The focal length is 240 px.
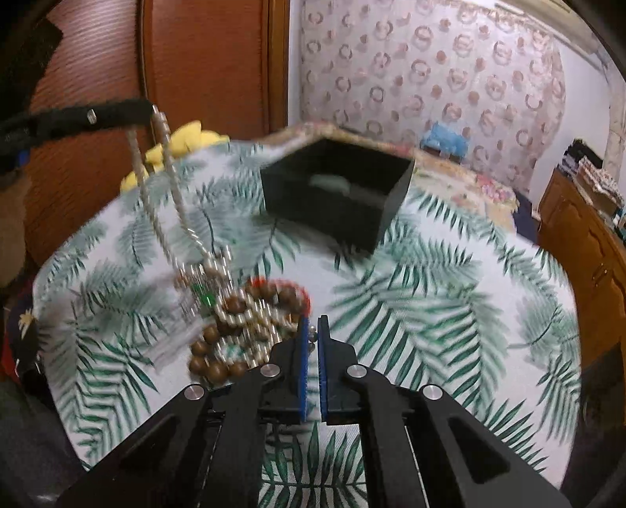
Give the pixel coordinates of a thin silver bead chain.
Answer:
(311, 335)

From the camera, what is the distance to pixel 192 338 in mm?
160

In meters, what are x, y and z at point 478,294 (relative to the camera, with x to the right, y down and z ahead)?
(0.157, 0.037, 0.188)

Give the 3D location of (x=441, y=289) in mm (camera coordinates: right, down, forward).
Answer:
(115, 31, 194)

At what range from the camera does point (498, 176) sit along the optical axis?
4.802 ft

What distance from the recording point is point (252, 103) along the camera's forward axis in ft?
3.684

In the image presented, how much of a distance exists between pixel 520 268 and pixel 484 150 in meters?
1.866

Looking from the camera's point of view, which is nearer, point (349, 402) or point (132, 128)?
point (349, 402)

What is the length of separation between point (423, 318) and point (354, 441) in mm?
107

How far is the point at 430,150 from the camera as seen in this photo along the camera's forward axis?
1578 mm

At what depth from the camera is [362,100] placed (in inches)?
69.19

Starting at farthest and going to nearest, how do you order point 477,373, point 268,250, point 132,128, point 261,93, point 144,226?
point 261,93, point 144,226, point 268,250, point 477,373, point 132,128

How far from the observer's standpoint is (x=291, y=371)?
0.264 ft

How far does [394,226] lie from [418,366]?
15.4cm

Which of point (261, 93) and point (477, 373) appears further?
point (261, 93)

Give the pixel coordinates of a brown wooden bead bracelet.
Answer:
(213, 364)

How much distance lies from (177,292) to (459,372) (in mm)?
239

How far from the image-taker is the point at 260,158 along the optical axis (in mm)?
381

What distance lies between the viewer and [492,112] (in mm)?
1236
